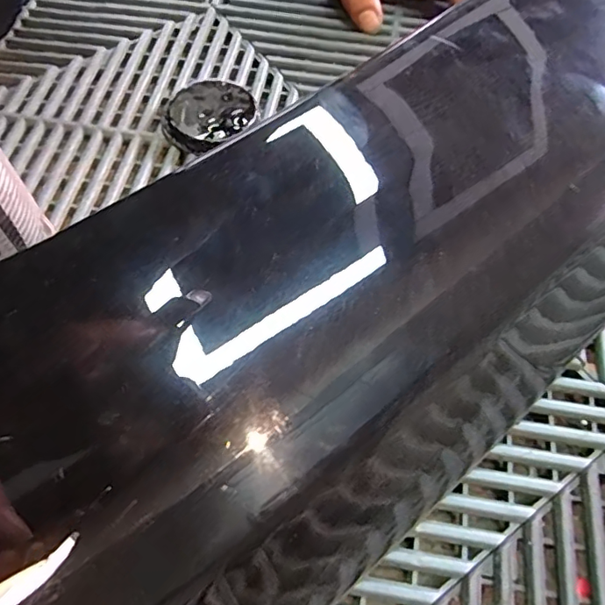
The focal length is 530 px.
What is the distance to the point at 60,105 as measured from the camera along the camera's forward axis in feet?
1.172

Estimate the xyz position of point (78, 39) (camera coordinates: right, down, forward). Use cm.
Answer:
(-16.5, -19.4, 39.3)

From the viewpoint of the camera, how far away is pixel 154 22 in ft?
1.313

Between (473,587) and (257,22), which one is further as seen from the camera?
(257,22)

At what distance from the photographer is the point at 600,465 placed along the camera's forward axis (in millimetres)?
246

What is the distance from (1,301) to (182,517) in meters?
0.089

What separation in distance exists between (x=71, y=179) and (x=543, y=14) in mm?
274

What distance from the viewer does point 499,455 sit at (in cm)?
24.6

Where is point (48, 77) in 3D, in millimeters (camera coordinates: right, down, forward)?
(-176, -156, 369)

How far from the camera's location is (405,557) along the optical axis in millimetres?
222

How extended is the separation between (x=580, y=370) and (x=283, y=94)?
0.848 ft

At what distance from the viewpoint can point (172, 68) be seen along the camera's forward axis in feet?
1.251

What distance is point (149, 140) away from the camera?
1.128ft

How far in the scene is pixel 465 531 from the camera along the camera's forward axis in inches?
9.00

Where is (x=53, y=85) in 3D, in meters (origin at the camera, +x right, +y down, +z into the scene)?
(-0.172, -0.150, 0.367)

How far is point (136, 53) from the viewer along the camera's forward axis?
1.261ft

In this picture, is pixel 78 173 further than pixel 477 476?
Yes

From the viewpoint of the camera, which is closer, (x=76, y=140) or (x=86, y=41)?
(x=76, y=140)

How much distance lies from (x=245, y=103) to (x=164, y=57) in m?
0.091

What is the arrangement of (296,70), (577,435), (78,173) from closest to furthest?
(577,435) → (78,173) → (296,70)

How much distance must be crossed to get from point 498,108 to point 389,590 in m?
0.203

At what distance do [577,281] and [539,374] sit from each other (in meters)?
0.055

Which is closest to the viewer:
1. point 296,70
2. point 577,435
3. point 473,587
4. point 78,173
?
point 473,587
